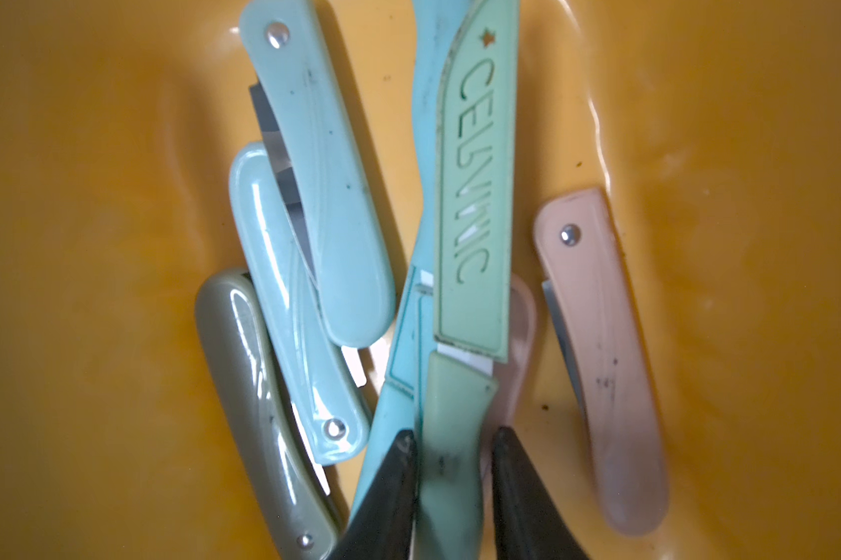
right of the claw: the yellow storage box at 94,169? Answer yes or no.

no

up or down, tool frame, gripper line to the yellow storage box at 94,169, how far

6.8 centimetres up

what sideways move puts the gripper in line with the green fruit knife at 475,194?

0.6 centimetres to the right

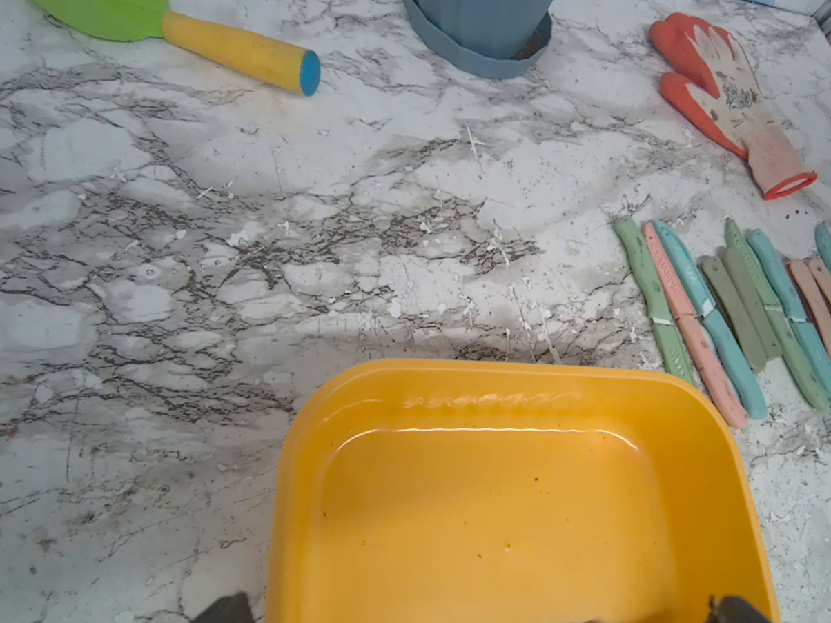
what sideways move puts the gripper in line with the box at 483,490?

0.8 centimetres to the right

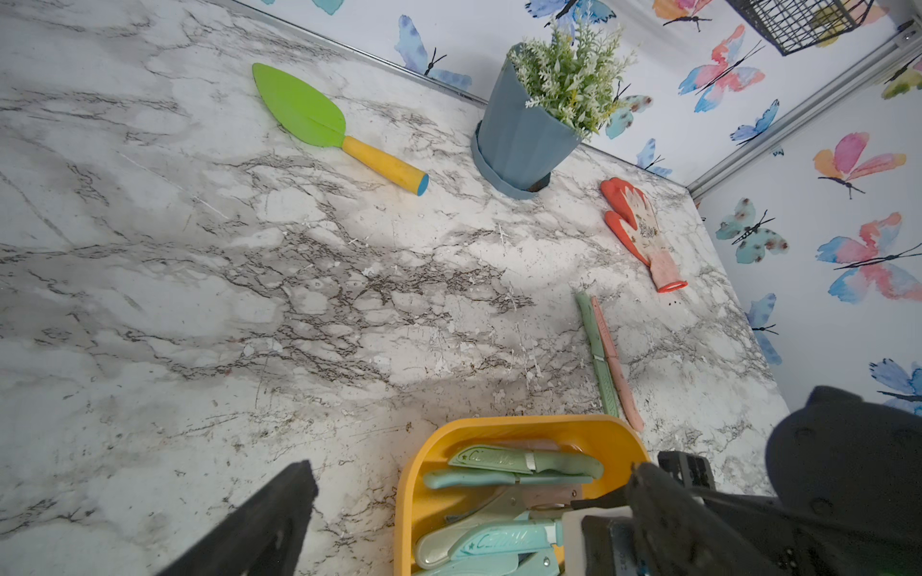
what sideways move puts the gripper in line with the green knife at 595,349?

16.9 centimetres to the right

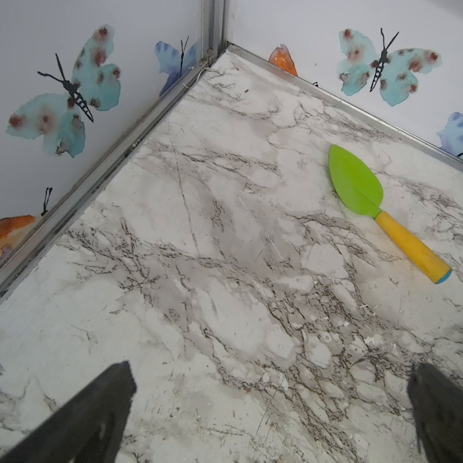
what sideways move puts the gripper in line with the yellow handle at 411,247?

17.9 centimetres to the right

